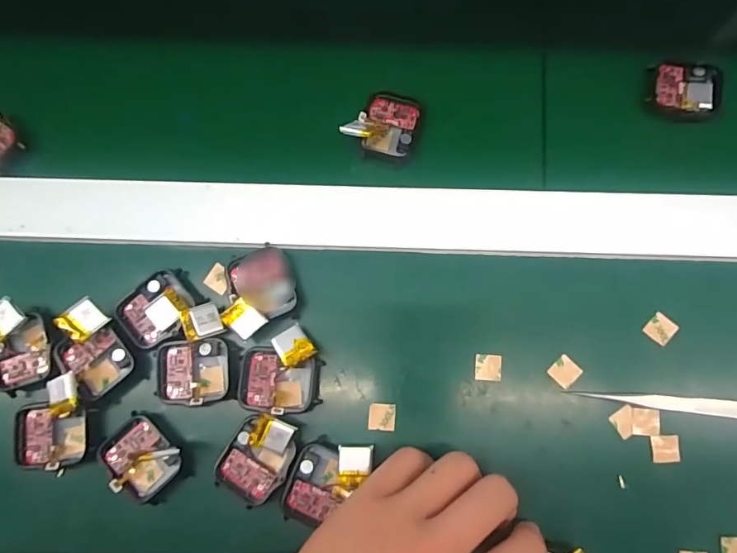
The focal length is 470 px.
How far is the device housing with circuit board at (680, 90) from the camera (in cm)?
30.2
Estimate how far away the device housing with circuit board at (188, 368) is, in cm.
28.0
